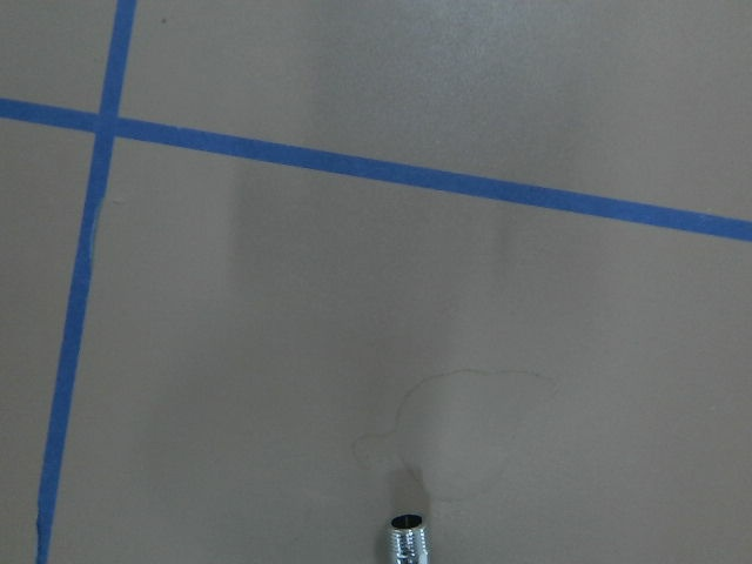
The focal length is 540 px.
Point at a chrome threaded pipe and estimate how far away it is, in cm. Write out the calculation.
Pixel: (408, 535)
Endpoints: (390, 538), (427, 538)
Span in the image = 427 - 390 = 37 px
True span ≈ 1.7 cm
Distance = focal length * true span / span in the image = 540 * 1.7 / 37 = 24.8 cm
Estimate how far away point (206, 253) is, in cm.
27.8
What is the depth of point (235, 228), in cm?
27.7
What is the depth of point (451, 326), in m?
0.28
